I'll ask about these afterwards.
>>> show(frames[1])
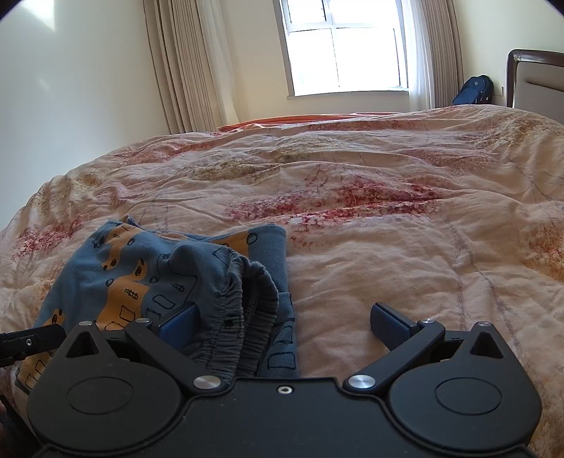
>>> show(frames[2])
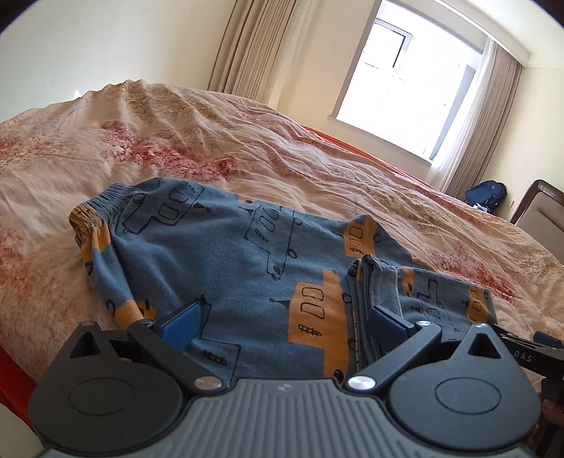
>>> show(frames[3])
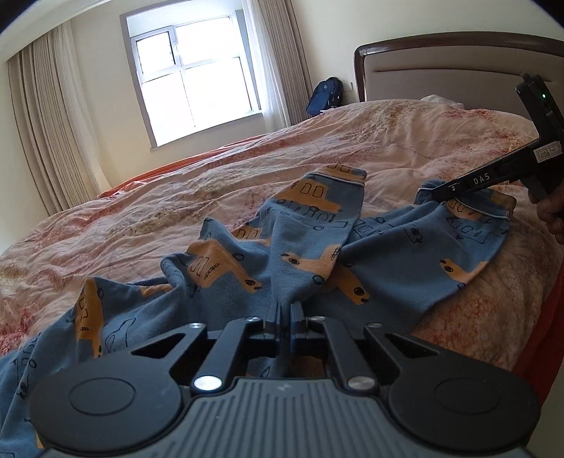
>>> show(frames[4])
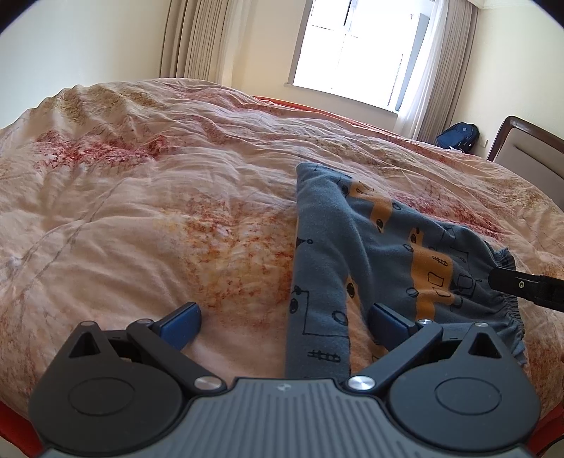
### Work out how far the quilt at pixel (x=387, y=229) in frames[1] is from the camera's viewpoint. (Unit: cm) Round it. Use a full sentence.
Along the camera's viewing axis, the quilt at pixel (x=387, y=229) in frames[1] is 21 cm out.

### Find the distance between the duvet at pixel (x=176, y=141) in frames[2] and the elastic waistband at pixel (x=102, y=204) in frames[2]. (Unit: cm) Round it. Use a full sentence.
The duvet at pixel (x=176, y=141) in frames[2] and the elastic waistband at pixel (x=102, y=204) in frames[2] sit about 23 cm from each other.

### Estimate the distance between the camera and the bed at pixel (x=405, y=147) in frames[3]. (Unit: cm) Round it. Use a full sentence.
The camera is separated from the bed at pixel (x=405, y=147) in frames[3] by 45 cm.

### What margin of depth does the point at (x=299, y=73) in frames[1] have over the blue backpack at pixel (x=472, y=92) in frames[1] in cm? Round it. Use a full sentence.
Relative to the blue backpack at pixel (x=472, y=92) in frames[1], the point at (x=299, y=73) in frames[1] is further back by 94 cm.

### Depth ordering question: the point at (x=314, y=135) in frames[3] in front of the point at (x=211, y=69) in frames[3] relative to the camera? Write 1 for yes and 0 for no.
1

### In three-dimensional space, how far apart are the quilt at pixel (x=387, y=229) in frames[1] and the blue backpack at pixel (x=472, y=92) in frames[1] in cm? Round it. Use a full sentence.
In the real scene, the quilt at pixel (x=387, y=229) in frames[1] and the blue backpack at pixel (x=472, y=92) in frames[1] are separated by 241 cm, point to point.

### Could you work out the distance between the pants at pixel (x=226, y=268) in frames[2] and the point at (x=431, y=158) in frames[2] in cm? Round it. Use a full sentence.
A straight line from the pants at pixel (x=226, y=268) in frames[2] to the point at (x=431, y=158) in frames[2] would be 355 cm long.

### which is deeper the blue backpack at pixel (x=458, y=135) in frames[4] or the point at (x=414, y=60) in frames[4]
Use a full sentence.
Checking the blue backpack at pixel (x=458, y=135) in frames[4] against the point at (x=414, y=60) in frames[4], the farther from the camera turns out to be the point at (x=414, y=60) in frames[4].

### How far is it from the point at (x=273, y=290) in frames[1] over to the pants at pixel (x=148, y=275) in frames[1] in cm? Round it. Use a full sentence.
A straight line from the point at (x=273, y=290) in frames[1] to the pants at pixel (x=148, y=275) in frames[1] would be 10 cm long.

